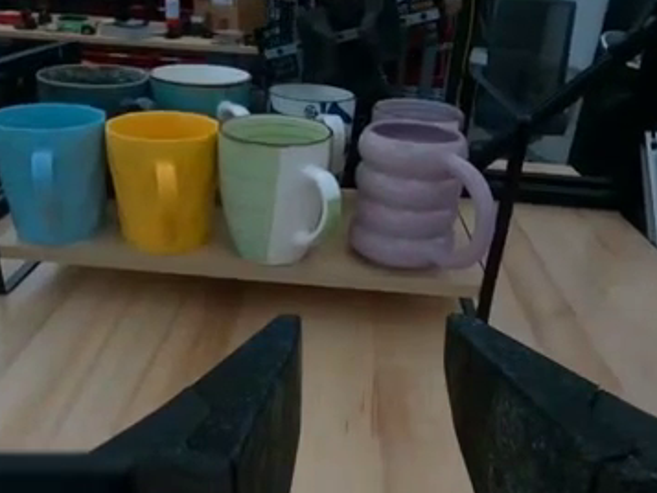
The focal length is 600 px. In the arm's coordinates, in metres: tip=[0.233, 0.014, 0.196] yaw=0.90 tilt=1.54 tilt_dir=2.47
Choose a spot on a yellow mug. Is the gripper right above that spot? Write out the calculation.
Yellow mug: pixel (161, 142)
Going straight down, the gripper lands: below the image
Error right in the image: about -0.132 m
Error up in the image: about 0.332 m
Image right, in the arm's axes = (cos(yaw), sin(yaw)) = (cos(0.90), sin(0.90)) = (0.622, 0.783)
Image up, in the arm's axes = (-sin(yaw), cos(yaw)) = (-0.783, 0.622)
Move = error right * image right + error up * image up = -0.132 * (0.622, 0.783) + 0.332 * (-0.783, 0.622) = (-0.342, 0.103) m
New position = tip + move = (0.233, 0.014) + (-0.342, 0.103) = (-0.109, 0.117) m
Distance to move = sqrt((-0.342)^2 + 0.103^2) = 0.357 m
Lined up (within 0.02 m)? 0.357 >= 0.02, so no
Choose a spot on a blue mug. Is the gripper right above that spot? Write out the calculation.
Blue mug: pixel (45, 135)
Going straight down, the gripper lands: below the image
Error right in the image: about -0.218 m
Error up in the image: about 0.338 m
Image right, in the arm's axes = (cos(yaw), sin(yaw)) = (cos(0.90), sin(0.90)) = (0.622, 0.783)
Image up, in the arm's axes = (-sin(yaw), cos(yaw)) = (-0.783, 0.622)
Move = error right * image right + error up * image up = -0.218 * (0.622, 0.783) + 0.338 * (-0.783, 0.622) = (-0.400, 0.040) m
New position = tip + move = (0.233, 0.014) + (-0.400, 0.040) = (-0.167, 0.054) m
Distance to move = sqrt((-0.400)^2 + 0.040^2) = 0.402 m
Lined up (within 0.02 m)? 0.402 >= 0.02, so no
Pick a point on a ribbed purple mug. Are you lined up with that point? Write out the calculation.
Ribbed purple mug: pixel (413, 173)
Going straight down, the gripper lands: below the image
Error right in the image: about 0.055 m
Error up in the image: about 0.338 m
Image right, in the arm's axes = (cos(yaw), sin(yaw)) = (cos(0.90), sin(0.90)) = (0.622, 0.783)
Image up, in the arm's axes = (-sin(yaw), cos(yaw)) = (-0.783, 0.622)
Move = error right * image right + error up * image up = 0.055 * (0.622, 0.783) + 0.338 * (-0.783, 0.622) = (-0.230, 0.253) m
New position = tip + move = (0.233, 0.014) + (-0.230, 0.253) = (0.003, 0.267) m
Distance to move = sqrt((-0.230)^2 + 0.253^2) = 0.342 m
Lined up (within 0.02 m)? 0.342 >= 0.02, so no
